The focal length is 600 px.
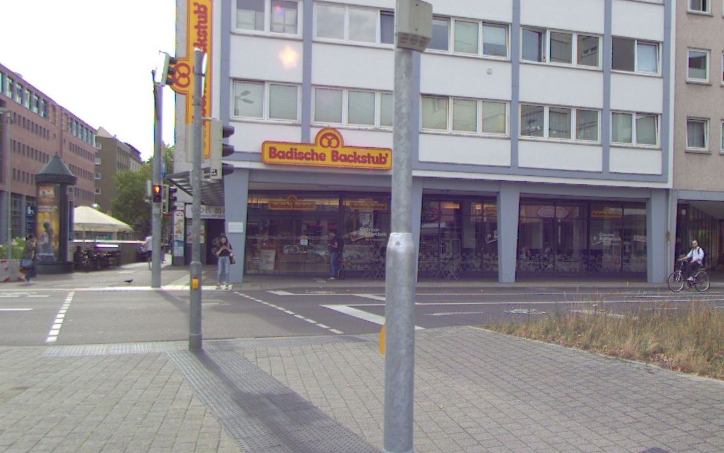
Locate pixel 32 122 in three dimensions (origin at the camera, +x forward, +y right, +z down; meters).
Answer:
(81.42, -41.73, -12.70)

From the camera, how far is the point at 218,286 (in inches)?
661

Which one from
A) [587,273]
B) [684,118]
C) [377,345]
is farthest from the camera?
[684,118]

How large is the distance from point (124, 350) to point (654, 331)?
688cm

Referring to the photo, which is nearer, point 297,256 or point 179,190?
point 297,256

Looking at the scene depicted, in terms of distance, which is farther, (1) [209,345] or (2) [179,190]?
(2) [179,190]

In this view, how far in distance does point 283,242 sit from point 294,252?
0.72m

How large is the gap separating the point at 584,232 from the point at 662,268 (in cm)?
370

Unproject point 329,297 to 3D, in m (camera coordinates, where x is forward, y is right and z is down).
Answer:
(13.89, -0.73, 1.57)

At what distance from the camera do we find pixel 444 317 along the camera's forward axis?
33.2 feet

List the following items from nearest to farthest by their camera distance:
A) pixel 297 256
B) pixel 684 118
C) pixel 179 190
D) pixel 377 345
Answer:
pixel 377 345
pixel 684 118
pixel 297 256
pixel 179 190

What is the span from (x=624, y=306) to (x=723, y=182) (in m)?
19.1

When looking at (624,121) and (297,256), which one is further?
(297,256)

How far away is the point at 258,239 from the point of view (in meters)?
26.5

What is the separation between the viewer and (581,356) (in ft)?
22.1

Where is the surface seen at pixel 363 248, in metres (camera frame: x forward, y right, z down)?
(24.25, 0.09, 0.83)

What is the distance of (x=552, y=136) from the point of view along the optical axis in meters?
22.6

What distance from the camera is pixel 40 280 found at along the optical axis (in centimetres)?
1802

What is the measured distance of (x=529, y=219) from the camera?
2803 cm

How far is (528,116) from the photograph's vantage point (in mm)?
22746

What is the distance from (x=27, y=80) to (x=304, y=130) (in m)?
73.4

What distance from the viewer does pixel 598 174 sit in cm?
2303

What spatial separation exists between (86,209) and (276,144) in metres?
17.1
